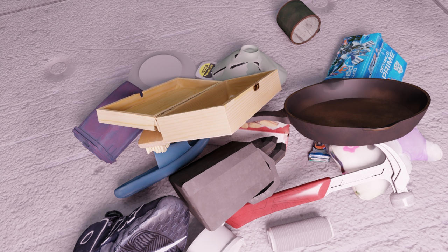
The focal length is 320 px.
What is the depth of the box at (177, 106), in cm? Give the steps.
Edge pixels: (97, 112), (281, 88)
Real size parallel to the image plane ≈ 34.2 cm
Size in pixels = √((281 − 97)² + (112 − 88)²) = 186 px
Depth = focal length × real size ÷ size in pixels = 320 × 34.2 ÷ 186 = 58.8 cm
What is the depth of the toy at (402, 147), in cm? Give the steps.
Edge pixels: (354, 192), (436, 143)
Real size parallel to the image plane ≈ 18.1 cm
Size in pixels = √((436 − 354)² + (192 − 143)²) = 96 px
Depth = focal length × real size ÷ size in pixels = 320 × 18.1 ÷ 96 = 60.3 cm
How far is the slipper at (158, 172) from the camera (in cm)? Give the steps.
Edge pixels: (114, 195), (209, 138)
Real size parallel to the image plane ≈ 21.4 cm
Size in pixels = √((209 − 114)² + (195 − 138)²) = 111 px
Depth = focal length × real size ÷ size in pixels = 320 × 21.4 ÷ 111 = 61.7 cm
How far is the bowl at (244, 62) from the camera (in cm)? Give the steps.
Edge pixels: (212, 69), (287, 74)
Real size parallel to the image plane ≈ 17.3 cm
Size in pixels = √((287 − 212)² + (74 − 69)²) = 75 px
Depth = focal length × real size ÷ size in pixels = 320 × 17.3 ÷ 75 = 73.8 cm
